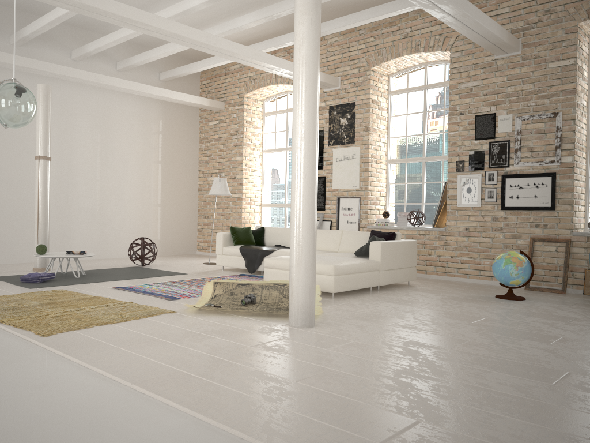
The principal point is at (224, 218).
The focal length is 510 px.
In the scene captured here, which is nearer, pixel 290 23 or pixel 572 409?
pixel 572 409

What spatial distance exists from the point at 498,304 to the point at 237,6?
6.57 metres

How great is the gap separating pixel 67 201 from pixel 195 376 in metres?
7.99

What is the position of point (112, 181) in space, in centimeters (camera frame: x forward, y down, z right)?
(1116, -80, -244)

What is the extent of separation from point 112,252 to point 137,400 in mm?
8619

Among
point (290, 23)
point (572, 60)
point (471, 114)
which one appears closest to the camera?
point (572, 60)

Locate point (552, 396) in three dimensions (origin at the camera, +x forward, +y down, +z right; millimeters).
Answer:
(2930, 1012, 1871)

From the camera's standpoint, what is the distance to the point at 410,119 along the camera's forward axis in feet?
31.4

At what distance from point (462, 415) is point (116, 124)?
9786 millimetres

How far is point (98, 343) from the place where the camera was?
12.9 feet

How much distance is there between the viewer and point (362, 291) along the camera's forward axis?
691 centimetres

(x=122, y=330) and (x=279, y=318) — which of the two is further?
(x=279, y=318)

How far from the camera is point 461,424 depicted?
2513 mm

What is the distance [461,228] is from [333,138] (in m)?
2.98

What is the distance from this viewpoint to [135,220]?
38.1 ft

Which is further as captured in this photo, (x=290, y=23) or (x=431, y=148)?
(x=290, y=23)

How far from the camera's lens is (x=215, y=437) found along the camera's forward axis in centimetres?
236

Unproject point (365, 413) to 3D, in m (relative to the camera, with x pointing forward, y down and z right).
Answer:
(2.63, 0.99, 0.72)

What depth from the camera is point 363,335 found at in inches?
172

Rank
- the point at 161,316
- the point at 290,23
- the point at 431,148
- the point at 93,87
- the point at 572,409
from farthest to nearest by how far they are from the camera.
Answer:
the point at 93,87, the point at 290,23, the point at 431,148, the point at 161,316, the point at 572,409

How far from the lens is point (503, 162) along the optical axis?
25.5 feet

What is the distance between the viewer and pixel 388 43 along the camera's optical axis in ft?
30.1

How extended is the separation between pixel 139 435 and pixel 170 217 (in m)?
10.0
